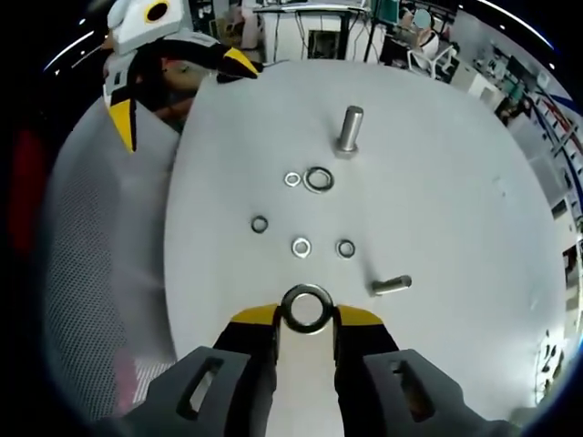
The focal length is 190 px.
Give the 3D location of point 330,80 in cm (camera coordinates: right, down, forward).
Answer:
(6.5, -29.5, 31.9)

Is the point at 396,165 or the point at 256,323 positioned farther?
the point at 396,165

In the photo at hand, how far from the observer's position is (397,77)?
36.4 cm

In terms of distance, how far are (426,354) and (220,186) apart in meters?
0.30

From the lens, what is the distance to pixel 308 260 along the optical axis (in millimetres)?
176

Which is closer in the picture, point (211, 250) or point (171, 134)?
point (211, 250)

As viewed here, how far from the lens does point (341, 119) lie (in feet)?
0.85

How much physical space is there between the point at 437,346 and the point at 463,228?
0.506ft

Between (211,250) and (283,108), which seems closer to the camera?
(211,250)

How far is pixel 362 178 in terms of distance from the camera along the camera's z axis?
21.4cm

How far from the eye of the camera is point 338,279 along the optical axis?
169 mm

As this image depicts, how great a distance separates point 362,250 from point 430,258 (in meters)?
0.09

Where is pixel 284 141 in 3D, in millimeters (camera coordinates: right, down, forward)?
(-19, -106, 237)

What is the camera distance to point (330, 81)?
0.32 m

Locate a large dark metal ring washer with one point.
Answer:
(307, 309)

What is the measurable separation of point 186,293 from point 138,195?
0.493ft

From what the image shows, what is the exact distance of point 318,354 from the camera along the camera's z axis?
0.463 ft

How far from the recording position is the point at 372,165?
8.79 inches
